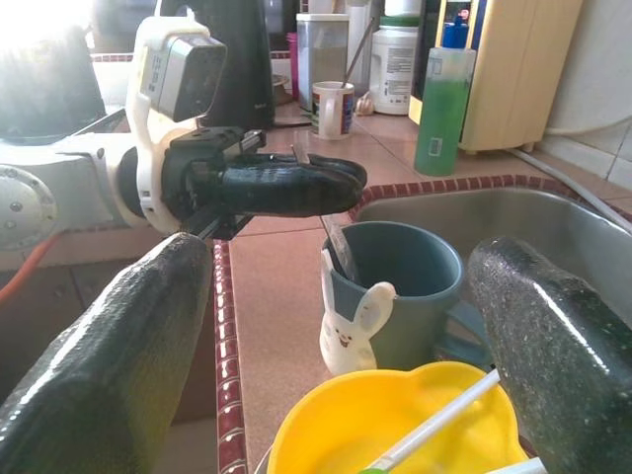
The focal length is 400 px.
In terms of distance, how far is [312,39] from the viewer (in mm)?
851

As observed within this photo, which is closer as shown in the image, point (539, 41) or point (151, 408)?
point (151, 408)

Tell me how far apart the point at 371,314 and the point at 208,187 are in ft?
0.379

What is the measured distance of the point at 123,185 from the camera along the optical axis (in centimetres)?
24.1

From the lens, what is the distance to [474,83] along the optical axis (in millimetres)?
570

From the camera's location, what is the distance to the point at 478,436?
0.623 feet

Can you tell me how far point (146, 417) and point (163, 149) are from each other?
0.189 metres

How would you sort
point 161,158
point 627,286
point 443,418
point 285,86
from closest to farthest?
point 443,418 → point 161,158 → point 627,286 → point 285,86

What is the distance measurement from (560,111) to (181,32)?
651 millimetres

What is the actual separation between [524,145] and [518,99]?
90 mm

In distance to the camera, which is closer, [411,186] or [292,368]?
[292,368]

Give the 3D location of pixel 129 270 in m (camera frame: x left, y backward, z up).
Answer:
(0.035, -0.075, -0.007)

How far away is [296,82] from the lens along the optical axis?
0.972 m

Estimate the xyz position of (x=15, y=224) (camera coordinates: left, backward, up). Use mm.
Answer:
(177, -232, 5)

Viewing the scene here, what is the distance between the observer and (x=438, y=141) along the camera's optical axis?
0.563m

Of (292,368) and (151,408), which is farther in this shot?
(292,368)

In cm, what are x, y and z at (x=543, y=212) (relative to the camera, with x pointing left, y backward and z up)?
(-33.0, -57.1, 3.0)

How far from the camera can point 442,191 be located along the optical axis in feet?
1.866

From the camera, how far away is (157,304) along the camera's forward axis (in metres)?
0.069

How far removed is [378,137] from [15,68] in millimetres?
673

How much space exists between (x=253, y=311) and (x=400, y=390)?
0.165 metres

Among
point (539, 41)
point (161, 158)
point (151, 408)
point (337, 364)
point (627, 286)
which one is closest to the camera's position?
point (151, 408)

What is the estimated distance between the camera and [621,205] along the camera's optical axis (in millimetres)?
510
